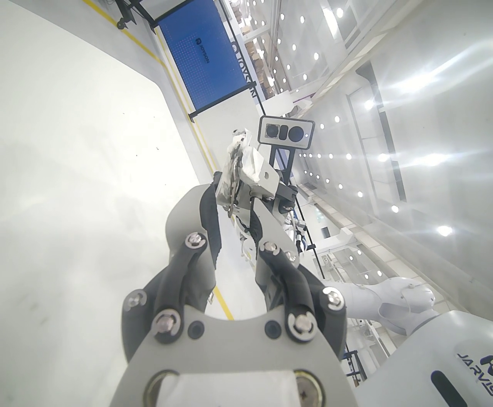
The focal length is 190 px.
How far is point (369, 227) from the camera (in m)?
5.358
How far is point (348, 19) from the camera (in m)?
3.042
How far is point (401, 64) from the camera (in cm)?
265.3
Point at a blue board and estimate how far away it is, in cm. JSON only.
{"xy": [192, 29], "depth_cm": 249.8}
